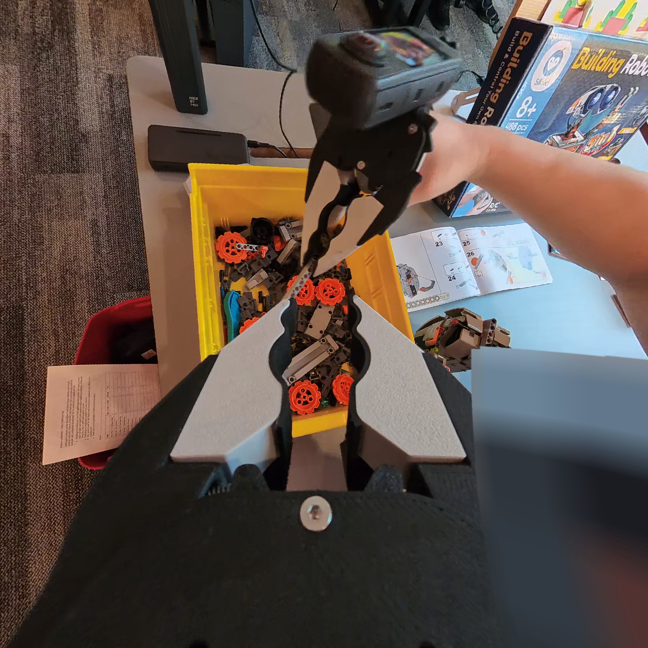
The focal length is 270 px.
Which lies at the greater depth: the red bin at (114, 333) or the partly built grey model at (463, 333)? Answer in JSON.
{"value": "red bin"}

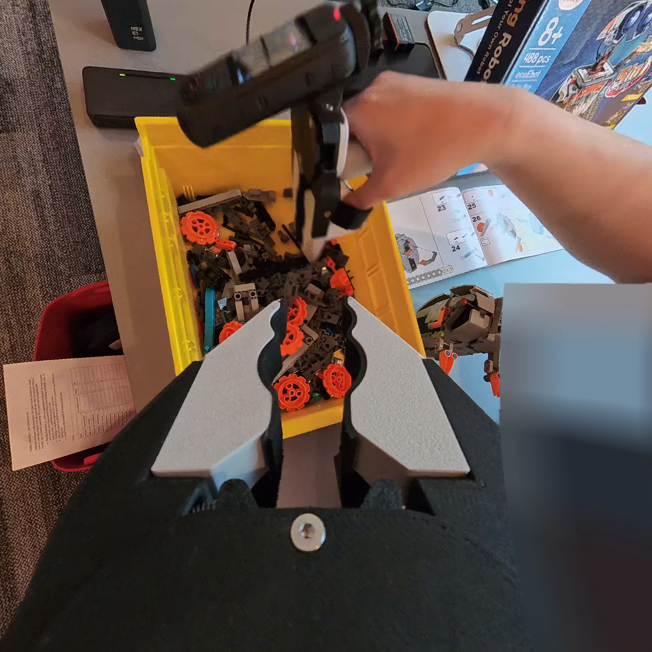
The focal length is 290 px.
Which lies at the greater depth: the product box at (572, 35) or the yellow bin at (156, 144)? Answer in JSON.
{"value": "product box"}

